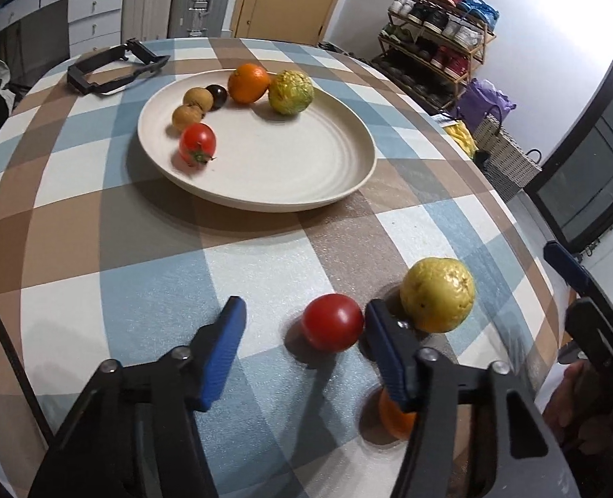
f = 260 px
the loose tomato at (333, 322) or pixel (361, 136) nearer to camera
Answer in a sentence. -> That would be the loose tomato at (333, 322).
Compute the depth of pixel (253, 197) in camera coordinates. Answer in a sentence. -> Pixel (253, 197) sits about 167 mm away.
Which one is farther, camera-wise: pixel (425, 319) or pixel (279, 244)? Tell me briefly. -> Pixel (279, 244).
